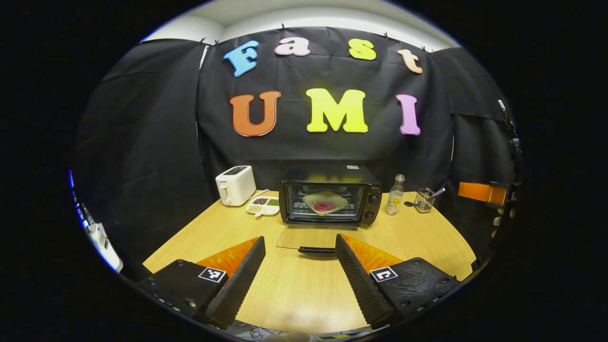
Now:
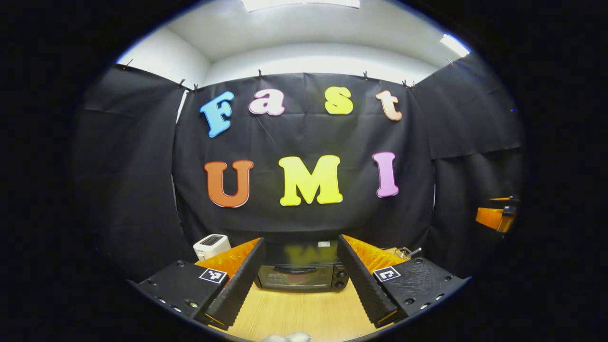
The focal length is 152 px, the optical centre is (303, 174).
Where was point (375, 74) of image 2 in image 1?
[395, 36]
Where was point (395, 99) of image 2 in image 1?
[415, 57]
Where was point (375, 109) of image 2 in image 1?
[397, 60]
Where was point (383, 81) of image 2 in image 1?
[403, 43]
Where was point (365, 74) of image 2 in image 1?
[385, 34]
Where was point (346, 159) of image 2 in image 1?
[370, 95]
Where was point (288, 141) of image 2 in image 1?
[314, 75]
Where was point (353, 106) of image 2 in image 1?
[376, 55]
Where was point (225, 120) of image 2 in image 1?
[251, 62]
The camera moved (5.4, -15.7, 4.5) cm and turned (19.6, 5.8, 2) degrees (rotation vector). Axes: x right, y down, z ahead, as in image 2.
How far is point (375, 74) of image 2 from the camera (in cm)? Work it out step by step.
In image 1: (395, 36)
Lens distortion: too large to triangulate
Estimated depth ≈ 87.4 cm
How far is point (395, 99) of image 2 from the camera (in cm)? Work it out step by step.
In image 1: (415, 57)
Lens distortion: too large to triangulate
Estimated depth ≈ 81.1 cm
